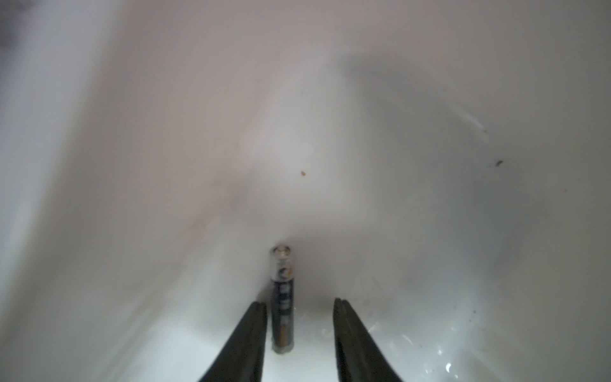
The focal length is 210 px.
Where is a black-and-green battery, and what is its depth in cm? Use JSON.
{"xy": [281, 261], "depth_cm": 9.1}
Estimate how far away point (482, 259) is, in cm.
10.2
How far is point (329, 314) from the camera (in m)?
0.099
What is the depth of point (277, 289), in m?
0.091
